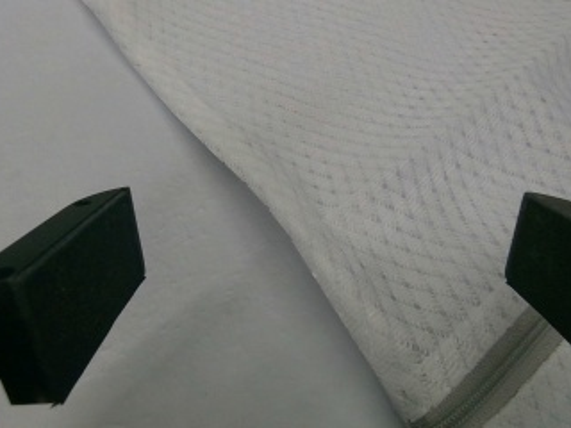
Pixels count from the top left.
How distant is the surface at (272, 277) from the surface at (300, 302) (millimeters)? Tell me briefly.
About 13 millimeters.
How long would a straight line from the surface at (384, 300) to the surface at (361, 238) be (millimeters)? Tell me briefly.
Somewhere around 23 millimeters.
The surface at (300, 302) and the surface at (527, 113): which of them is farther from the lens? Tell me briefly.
It would be the surface at (527, 113).
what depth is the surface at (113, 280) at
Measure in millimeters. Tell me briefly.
Its depth is about 83 millimeters.
